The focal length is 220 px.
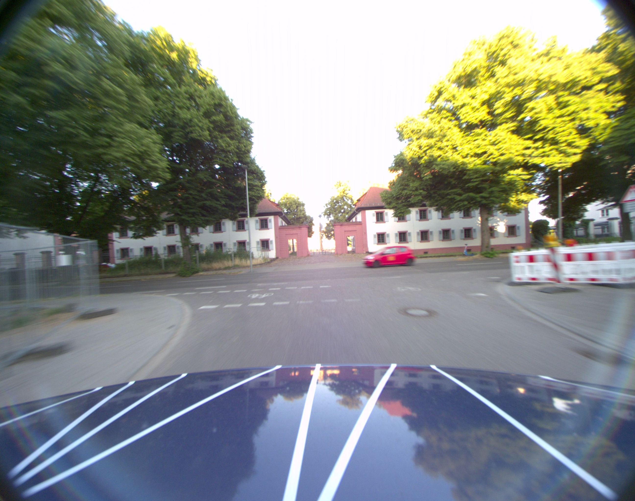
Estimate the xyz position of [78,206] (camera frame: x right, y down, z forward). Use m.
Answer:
(-23.35, -4.51, 21.64)

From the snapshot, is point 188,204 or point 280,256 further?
point 280,256

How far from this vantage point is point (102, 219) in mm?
19725

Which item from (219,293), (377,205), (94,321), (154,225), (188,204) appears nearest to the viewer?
(94,321)

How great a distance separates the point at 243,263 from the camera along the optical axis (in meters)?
22.9

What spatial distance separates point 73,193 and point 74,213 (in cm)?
171

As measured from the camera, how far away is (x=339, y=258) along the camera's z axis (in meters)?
27.3

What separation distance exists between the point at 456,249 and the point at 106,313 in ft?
116

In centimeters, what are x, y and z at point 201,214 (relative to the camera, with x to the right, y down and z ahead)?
(-977, -322, 1867)

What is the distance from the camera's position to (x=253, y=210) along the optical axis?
22634mm

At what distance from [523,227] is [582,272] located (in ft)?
97.5

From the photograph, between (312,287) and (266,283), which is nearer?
(312,287)

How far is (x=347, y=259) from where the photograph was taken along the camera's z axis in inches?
993

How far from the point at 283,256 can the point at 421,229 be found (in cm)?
1953

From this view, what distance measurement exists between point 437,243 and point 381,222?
328 inches

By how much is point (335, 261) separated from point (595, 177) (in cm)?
2286

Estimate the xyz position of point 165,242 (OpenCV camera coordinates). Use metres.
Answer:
(-20.96, -1.39, 30.60)

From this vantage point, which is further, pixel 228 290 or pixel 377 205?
pixel 377 205

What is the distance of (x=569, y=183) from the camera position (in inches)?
804

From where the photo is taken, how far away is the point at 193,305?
7448 mm

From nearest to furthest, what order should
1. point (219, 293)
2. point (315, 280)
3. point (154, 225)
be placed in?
point (219, 293) < point (315, 280) < point (154, 225)

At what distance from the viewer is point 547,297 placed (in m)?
6.21

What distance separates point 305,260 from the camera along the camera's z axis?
85.6 feet
